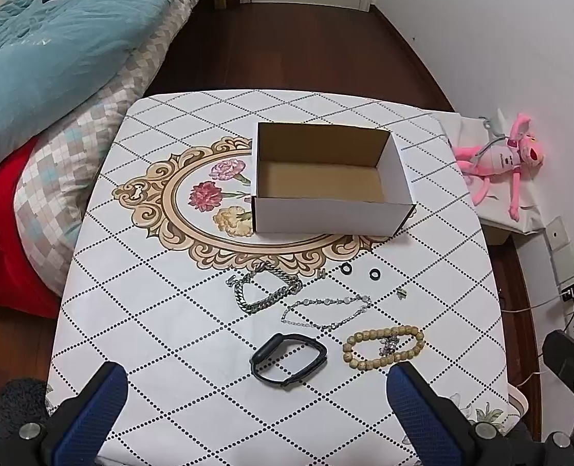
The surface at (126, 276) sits 33 cm from the camera.
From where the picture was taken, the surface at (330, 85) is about 127 cm away.
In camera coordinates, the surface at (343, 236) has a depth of 38 cm.
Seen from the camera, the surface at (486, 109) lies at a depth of 92 cm.
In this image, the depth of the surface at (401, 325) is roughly 32 cm.
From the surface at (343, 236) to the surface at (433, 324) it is 15 cm.
